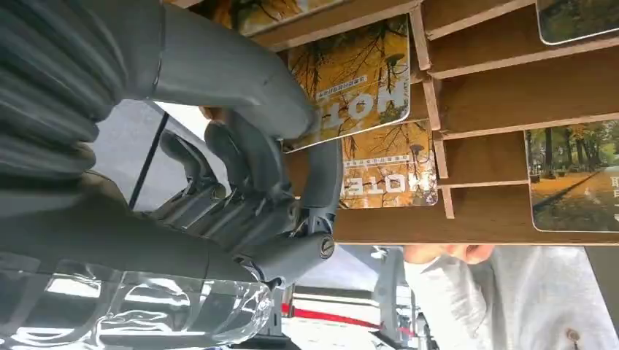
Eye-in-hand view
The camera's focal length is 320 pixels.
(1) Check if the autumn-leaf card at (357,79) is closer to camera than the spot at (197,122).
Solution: yes
